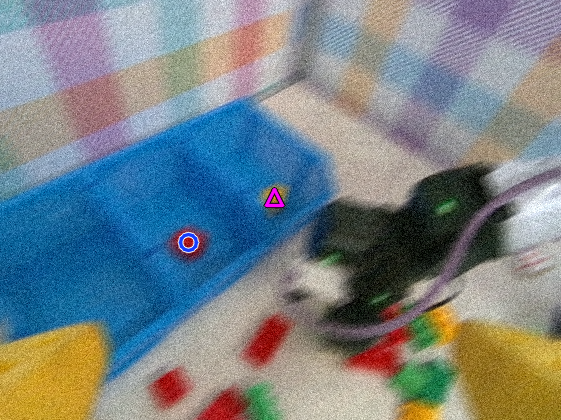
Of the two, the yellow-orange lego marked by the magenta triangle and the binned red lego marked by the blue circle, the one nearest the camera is the binned red lego.
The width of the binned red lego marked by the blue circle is 1.9 inches.
